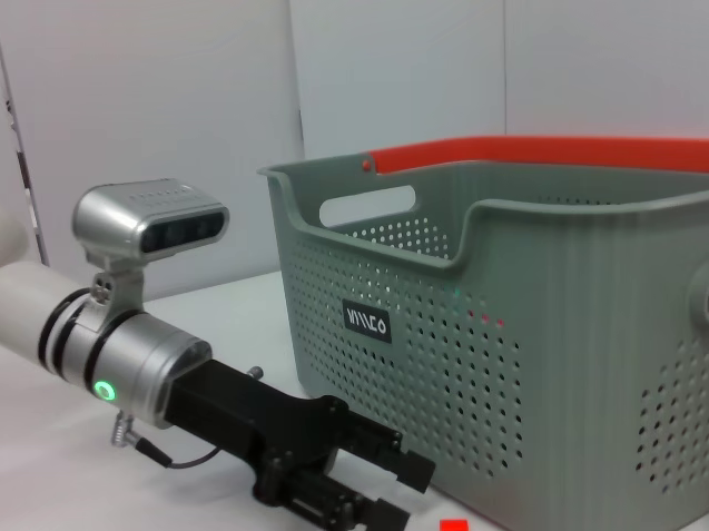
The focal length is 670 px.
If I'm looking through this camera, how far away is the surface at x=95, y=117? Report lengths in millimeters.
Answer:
Roughly 854 mm.
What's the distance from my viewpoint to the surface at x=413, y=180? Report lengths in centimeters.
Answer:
Roughly 66.4 cm.
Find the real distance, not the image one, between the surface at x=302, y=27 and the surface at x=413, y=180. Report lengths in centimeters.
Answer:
Roughly 38.9 cm.
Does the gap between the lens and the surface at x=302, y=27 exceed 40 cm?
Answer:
Yes.
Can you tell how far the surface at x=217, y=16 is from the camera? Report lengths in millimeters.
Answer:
Roughly 903 mm.
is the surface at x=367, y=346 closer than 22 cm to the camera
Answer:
No.
